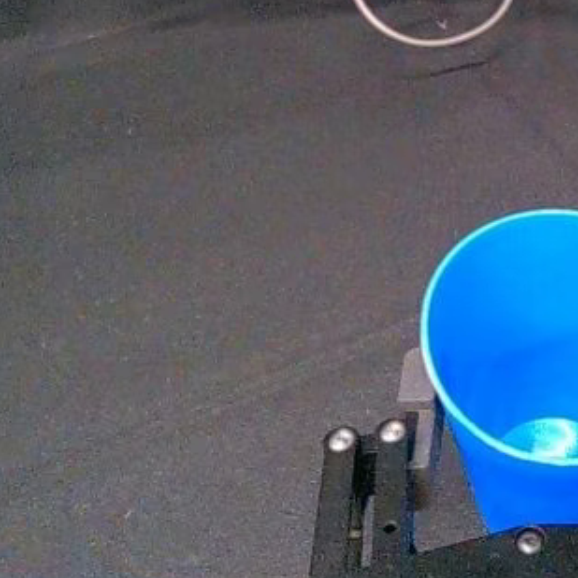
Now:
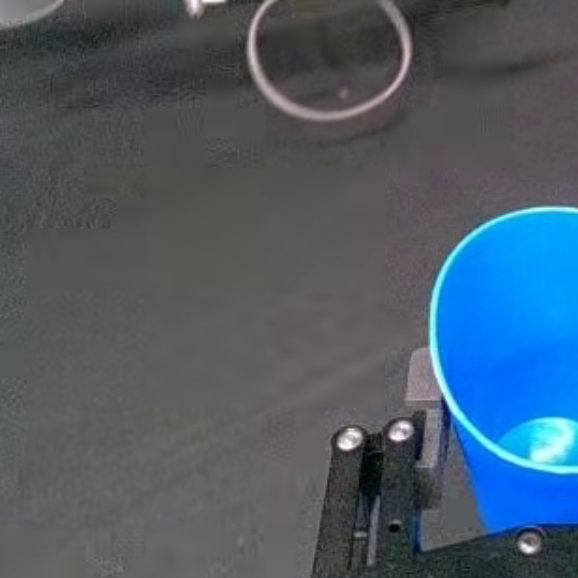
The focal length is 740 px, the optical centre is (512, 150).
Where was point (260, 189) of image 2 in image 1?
[352, 115]
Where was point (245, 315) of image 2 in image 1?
[331, 242]
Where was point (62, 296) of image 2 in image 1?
[147, 207]
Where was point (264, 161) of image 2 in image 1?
[357, 87]
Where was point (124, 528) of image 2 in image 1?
[195, 449]
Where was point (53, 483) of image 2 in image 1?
[127, 394]
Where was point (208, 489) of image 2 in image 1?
[284, 418]
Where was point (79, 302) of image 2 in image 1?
[163, 213]
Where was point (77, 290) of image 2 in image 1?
[162, 202]
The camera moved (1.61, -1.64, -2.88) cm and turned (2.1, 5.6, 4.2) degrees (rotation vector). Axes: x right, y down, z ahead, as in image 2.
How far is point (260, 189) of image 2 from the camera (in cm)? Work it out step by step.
In image 1: (352, 115)
Lens distortion: small
Corrected for the turn = (352, 115) rotated by (-2.1, -5.6, -4.2) degrees = (273, 156)
Parallax in y = 156 − 189 = -33 px
Pixels from centre = 156 − 150 = 6 px
Depth = (focal length × move down − pixels from centre × move ahead) ÷ parallax = (740 × (-1.64) − 6 × (-2.88)) ÷ (-33) = (-1213.6 − (-17.28)) ÷ (-33) = -1196.32 ÷ (-33) = 36.3 cm
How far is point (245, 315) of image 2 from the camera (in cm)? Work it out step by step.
In image 1: (331, 242)
Lens distortion: small
Corrected for the turn = (331, 242) rotated by (-2.1, -5.6, -4.2) degrees = (260, 289)
Parallax in y = 289 − 315 = -26 px
Pixels from centre = 289 − 150 = 139 px
Depth = (focal length × move down − pixels from centre × move ahead) ÷ parallax = (740 × (-1.64) − 139 × (-2.88)) ÷ (-26) = (-1213.6 − (-400.32)) ÷ (-26) = -813.28 ÷ (-26) = 31.3 cm
